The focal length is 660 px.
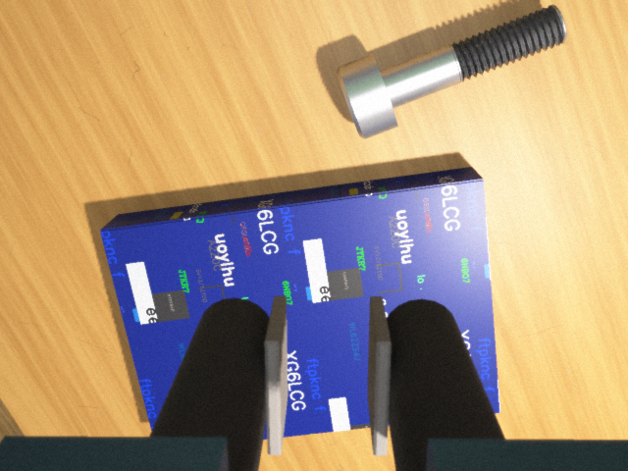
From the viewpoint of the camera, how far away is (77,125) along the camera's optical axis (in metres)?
0.360

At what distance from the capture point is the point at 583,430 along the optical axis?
0.407m

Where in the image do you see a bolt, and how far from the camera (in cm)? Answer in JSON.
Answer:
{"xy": [442, 68], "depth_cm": 31.6}

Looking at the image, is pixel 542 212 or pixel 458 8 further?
pixel 542 212

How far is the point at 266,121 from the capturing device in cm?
35.5

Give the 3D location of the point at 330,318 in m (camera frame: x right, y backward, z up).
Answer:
(0.009, -0.357, -0.044)

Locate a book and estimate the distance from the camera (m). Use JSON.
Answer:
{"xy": [317, 277], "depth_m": 0.350}

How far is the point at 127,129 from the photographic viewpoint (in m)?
0.359

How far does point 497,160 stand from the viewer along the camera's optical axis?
35.7 centimetres

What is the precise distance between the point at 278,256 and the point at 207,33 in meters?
0.120

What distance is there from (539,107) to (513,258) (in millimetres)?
85

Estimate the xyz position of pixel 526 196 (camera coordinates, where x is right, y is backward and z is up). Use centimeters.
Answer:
(11.7, -36.3, 2.1)

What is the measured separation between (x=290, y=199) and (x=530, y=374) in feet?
0.594

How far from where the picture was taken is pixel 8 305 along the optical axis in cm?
39.4

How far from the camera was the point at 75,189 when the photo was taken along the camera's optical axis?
37.1 cm

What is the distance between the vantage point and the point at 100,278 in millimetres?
387

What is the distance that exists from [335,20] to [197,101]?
0.083 metres
